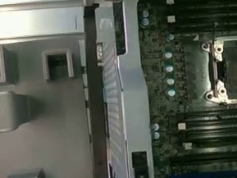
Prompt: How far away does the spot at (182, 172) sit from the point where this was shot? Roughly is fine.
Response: It's roughly 37 cm from the lens.

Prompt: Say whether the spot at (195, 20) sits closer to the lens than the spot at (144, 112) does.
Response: No.

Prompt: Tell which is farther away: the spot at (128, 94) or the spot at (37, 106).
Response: the spot at (37, 106)

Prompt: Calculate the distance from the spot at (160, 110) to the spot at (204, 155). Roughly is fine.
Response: Straight line: 7 cm.

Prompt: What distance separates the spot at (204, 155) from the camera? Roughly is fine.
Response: It's roughly 37 cm from the lens.

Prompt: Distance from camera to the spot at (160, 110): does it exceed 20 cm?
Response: Yes.

